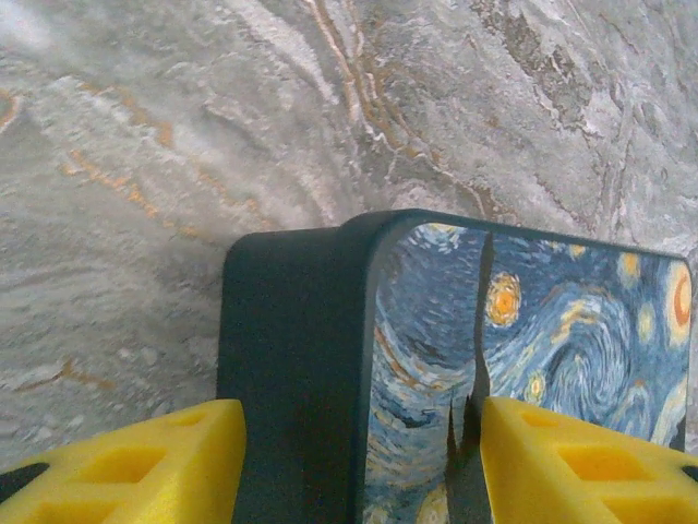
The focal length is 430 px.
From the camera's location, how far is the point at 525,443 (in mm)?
70

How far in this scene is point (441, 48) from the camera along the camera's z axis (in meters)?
0.19

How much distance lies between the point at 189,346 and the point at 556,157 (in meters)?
0.23

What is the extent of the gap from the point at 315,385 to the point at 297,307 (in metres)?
0.02

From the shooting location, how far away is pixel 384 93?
0.17 meters

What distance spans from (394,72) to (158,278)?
0.12 meters

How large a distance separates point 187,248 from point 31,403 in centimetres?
5.4

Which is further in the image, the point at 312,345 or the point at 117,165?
the point at 117,165

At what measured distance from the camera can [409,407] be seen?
0.08 metres

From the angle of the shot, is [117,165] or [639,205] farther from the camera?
[639,205]

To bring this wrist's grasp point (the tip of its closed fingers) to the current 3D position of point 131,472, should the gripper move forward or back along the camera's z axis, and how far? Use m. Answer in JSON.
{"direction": "back", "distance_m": 0.022}

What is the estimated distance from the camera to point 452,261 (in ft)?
0.27

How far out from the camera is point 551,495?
0.06 metres

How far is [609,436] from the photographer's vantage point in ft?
0.23

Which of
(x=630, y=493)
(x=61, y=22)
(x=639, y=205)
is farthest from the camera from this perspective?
(x=639, y=205)

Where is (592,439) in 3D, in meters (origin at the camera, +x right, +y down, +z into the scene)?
(0.041, 0.030, 0.071)

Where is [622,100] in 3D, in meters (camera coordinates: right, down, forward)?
(0.197, -0.115, 0.303)

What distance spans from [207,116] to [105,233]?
0.149 feet

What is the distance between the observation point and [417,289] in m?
0.08

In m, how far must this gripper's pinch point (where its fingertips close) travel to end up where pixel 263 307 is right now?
0.04

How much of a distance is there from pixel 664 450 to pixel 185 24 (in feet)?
0.49

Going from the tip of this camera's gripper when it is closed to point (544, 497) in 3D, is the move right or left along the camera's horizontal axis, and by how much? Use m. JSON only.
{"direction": "right", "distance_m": 0.027}

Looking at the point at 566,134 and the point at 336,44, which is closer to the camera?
the point at 336,44

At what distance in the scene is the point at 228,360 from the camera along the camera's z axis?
0.12 metres

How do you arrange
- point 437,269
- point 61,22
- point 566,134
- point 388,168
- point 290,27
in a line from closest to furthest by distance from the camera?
point 437,269
point 61,22
point 290,27
point 388,168
point 566,134

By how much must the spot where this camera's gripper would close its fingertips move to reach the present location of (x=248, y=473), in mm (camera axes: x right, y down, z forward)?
(-26, 17, 12)

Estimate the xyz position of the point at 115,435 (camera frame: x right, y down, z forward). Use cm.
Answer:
(-4.0, 3.0, 7.3)
